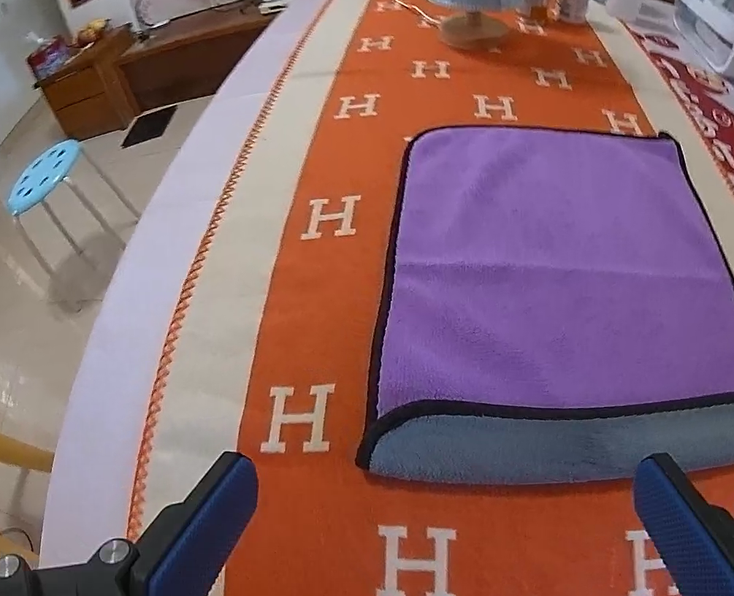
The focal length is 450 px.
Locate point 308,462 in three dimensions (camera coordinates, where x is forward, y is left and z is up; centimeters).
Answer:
(26.5, 3.9, -10.1)

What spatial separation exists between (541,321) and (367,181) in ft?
0.66

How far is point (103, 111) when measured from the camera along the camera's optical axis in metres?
1.97

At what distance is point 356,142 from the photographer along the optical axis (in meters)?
0.43

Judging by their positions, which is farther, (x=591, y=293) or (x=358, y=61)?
(x=358, y=61)

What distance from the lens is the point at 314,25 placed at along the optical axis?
639 millimetres

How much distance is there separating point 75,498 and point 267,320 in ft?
0.70

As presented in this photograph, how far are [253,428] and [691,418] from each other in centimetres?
28.7

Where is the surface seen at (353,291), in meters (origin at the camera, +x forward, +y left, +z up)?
(0.332, 0.010, 0.005)

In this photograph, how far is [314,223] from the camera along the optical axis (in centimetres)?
37.6

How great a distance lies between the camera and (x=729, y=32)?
0.42 meters

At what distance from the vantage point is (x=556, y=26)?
0.57m

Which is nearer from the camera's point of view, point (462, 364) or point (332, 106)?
point (462, 364)

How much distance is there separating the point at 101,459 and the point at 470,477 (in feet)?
0.88

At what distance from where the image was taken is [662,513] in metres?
0.08

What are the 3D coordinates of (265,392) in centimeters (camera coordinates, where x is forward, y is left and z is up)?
(29.6, 7.0, -6.3)

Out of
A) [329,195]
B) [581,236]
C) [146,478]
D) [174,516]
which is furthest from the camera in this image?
[329,195]

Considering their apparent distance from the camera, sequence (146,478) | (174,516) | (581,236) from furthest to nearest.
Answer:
1. (581,236)
2. (146,478)
3. (174,516)

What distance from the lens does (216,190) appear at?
425 millimetres

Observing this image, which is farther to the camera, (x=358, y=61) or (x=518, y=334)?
(x=358, y=61)

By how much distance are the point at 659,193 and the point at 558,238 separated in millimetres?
130

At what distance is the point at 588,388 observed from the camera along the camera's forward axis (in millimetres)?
259

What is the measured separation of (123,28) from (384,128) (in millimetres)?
2336
